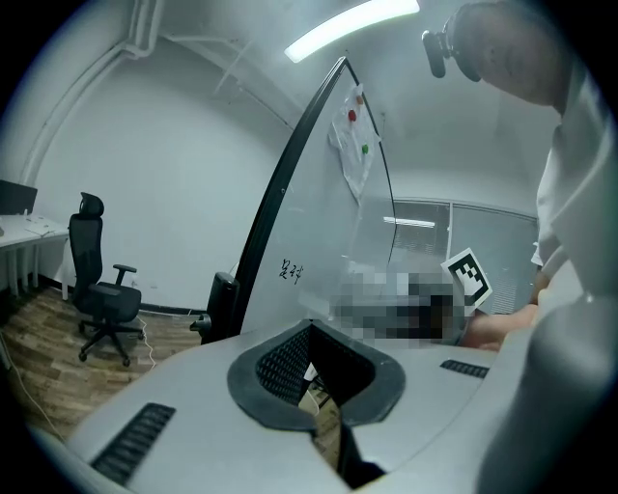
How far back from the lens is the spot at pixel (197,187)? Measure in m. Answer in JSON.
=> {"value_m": 1.44}
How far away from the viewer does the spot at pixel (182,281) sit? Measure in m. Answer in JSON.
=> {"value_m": 1.49}
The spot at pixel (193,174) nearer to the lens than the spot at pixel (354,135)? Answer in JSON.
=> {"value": false}
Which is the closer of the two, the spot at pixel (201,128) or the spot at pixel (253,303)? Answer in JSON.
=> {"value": "spot at pixel (253,303)"}
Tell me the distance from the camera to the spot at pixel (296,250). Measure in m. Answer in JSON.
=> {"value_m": 0.21}
